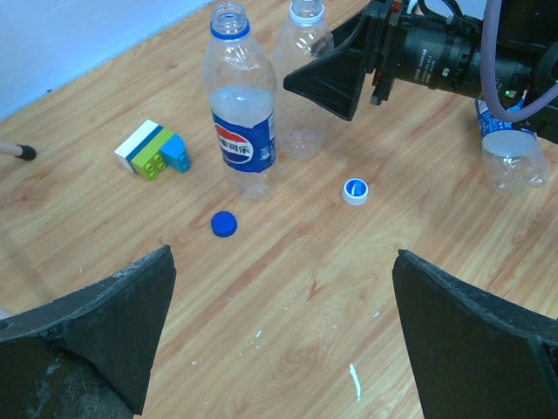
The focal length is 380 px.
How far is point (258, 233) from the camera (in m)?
0.447
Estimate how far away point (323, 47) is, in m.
0.362
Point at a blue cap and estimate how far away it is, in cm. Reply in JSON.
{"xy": [222, 220], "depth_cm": 44.2}
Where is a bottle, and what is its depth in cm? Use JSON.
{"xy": [238, 78], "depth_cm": 31.1}
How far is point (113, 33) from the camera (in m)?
0.610
